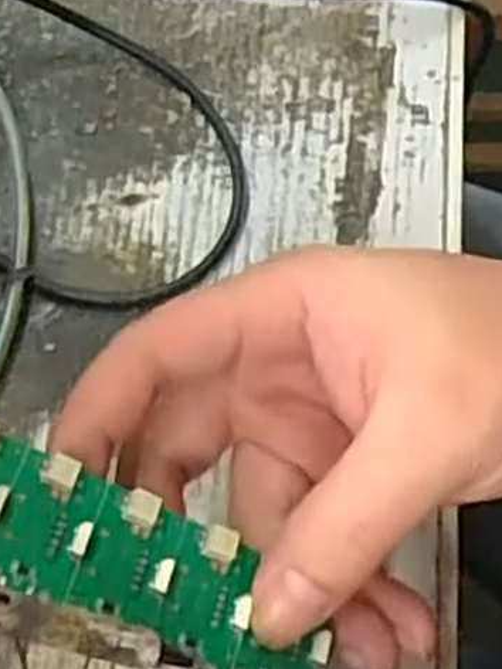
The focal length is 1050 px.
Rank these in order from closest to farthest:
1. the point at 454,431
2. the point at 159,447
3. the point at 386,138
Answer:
1. the point at 454,431
2. the point at 159,447
3. the point at 386,138

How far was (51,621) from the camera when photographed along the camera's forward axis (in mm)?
207

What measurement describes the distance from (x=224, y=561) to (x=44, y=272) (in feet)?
0.454

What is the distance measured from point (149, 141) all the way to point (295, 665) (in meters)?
0.196

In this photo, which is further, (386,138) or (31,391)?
(386,138)

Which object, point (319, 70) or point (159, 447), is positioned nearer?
point (159, 447)

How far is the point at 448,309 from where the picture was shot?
0.798 ft

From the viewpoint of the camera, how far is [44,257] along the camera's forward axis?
346mm

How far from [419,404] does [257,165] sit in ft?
0.520

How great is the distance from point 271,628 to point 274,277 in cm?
8.0

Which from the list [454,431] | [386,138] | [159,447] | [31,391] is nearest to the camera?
[454,431]

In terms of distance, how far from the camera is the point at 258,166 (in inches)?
14.38

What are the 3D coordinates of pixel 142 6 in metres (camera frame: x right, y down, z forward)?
(-0.041, -0.125, 0.387)

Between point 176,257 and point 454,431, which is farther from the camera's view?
point 176,257

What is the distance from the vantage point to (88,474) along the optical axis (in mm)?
238

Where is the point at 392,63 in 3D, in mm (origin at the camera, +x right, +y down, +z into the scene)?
(52, -100, 385)

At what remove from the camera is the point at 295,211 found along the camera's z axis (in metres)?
0.358

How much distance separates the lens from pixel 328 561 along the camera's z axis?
22.8 centimetres

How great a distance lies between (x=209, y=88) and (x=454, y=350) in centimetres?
17.8

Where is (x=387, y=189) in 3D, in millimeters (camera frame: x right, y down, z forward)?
(47, -50, 363)

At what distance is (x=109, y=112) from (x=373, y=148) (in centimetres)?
9.5

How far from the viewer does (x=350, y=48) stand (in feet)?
1.263

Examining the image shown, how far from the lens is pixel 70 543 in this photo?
9.03 inches
